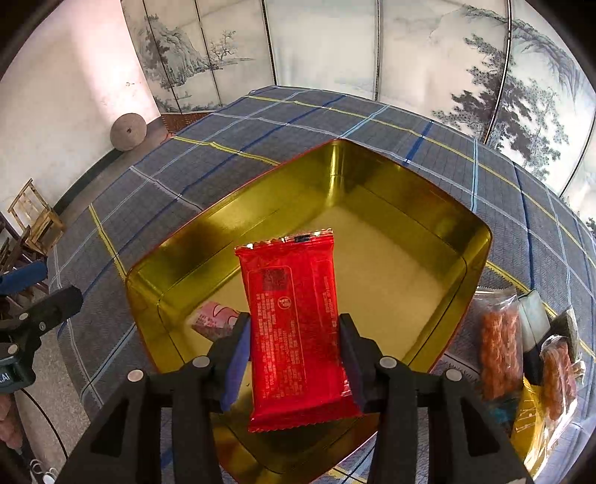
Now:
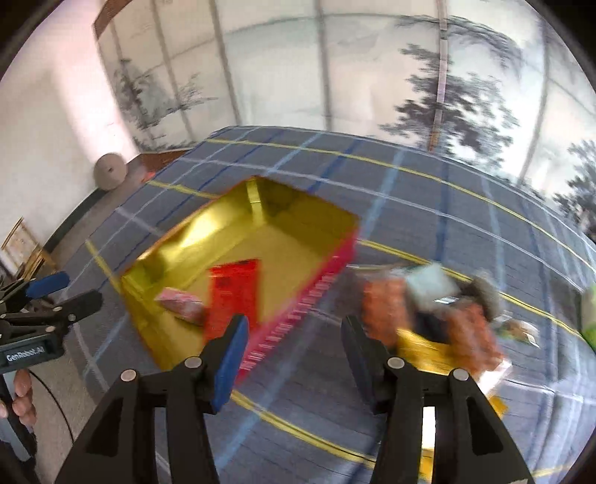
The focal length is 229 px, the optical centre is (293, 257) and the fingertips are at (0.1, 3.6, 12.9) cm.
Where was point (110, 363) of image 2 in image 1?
[111, 381]
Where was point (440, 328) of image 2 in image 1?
[540, 369]
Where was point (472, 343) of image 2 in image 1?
[561, 388]
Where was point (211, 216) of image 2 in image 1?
[270, 187]
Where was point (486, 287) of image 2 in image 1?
[572, 326]
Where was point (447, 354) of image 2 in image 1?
[539, 397]
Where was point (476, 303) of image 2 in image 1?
[567, 344]
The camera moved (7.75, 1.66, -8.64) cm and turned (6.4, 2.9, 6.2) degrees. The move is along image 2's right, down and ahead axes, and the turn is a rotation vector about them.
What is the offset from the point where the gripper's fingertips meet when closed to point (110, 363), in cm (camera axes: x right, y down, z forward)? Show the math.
Match in image 1: (111, 381)
Lens distortion: too large to triangulate
Depth by eye ≈ 19.2 cm
Right of the camera ≈ -22.6 cm
Down from the camera ≈ 13.1 cm
Offset = (right, down, depth) - fingertips = (-22.6, 13.1, 19.2) - (0.1, 3.6, 12.9) = (-22.7, 9.5, 6.3) cm
Would the fingertips close on that exact spot? no
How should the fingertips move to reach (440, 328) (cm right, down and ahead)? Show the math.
Match in image 1: (540, 369)
Lens distortion: too large to triangulate
Depth by eye ≈ 16.8 cm
Right of the camera ≈ 13.2 cm
Down from the camera ≈ 6.4 cm
Offset = (right, down, depth) - fingertips = (13.2, 6.4, 16.8) - (0.1, 3.6, 12.9) = (13.1, 2.8, 3.9) cm
Would the fingertips close on that exact spot? no
